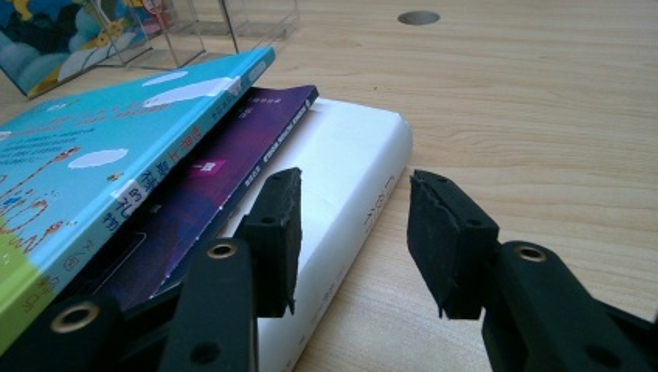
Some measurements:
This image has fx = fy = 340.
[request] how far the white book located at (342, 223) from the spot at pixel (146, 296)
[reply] Best guess: 0.081 m.
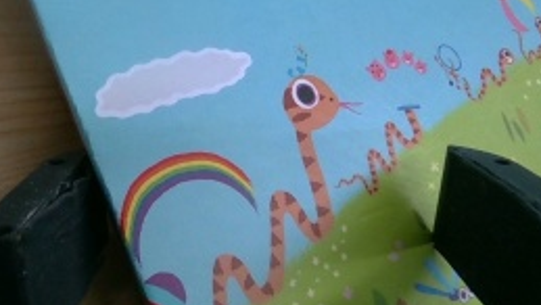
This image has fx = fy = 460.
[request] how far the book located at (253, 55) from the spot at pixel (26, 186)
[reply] Best guess: 0.049 m.
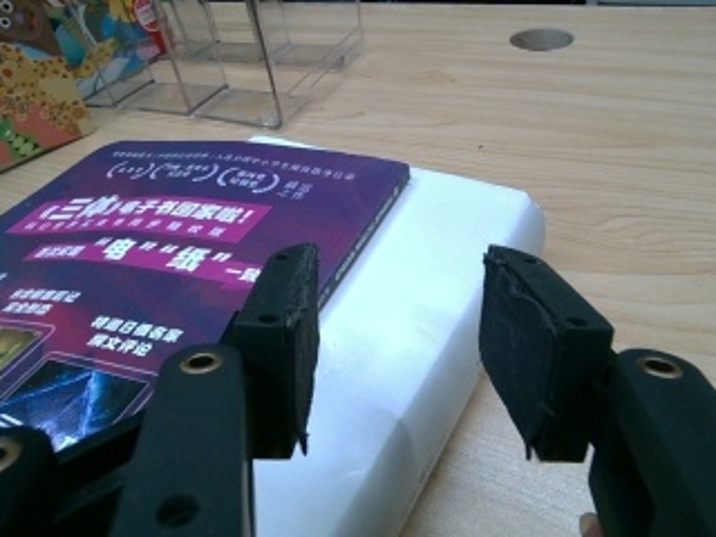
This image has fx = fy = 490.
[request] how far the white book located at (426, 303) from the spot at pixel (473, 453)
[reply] Best guess: 0.051 m.
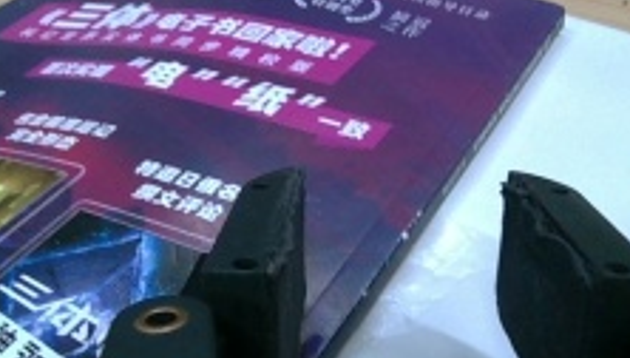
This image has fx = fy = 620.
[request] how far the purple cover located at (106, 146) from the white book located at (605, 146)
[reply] Best guess: 0.124 m.
